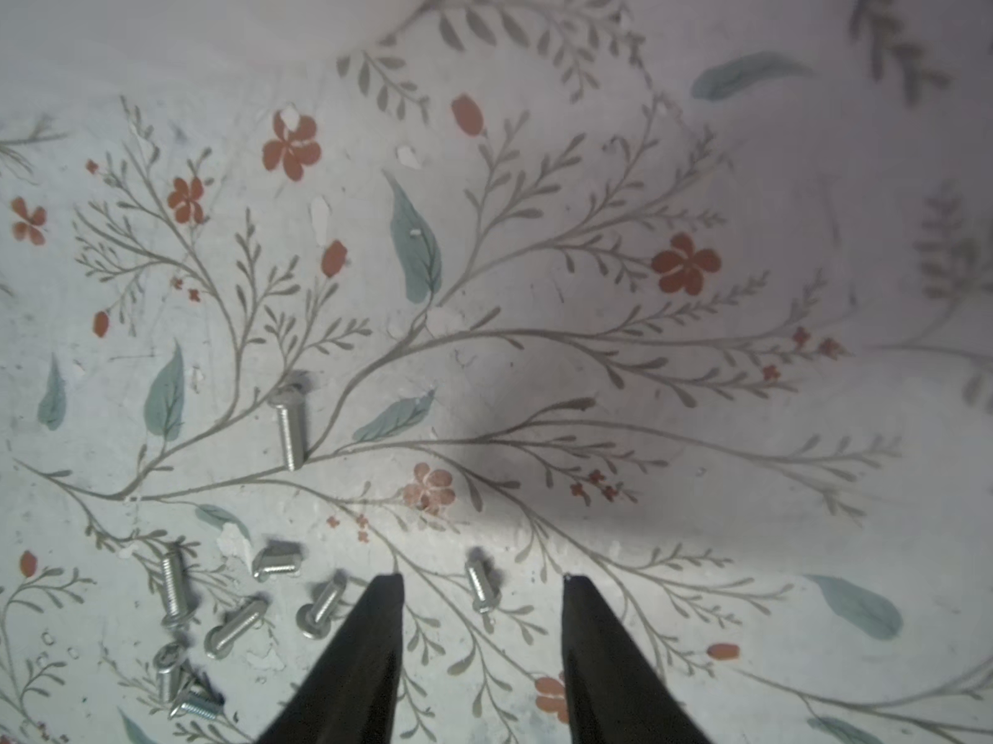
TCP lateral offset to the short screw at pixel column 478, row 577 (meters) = left by 0.001
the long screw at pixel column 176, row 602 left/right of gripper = left
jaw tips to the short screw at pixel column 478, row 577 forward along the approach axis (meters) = 0.020
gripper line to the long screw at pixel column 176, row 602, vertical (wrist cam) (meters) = down by 0.045
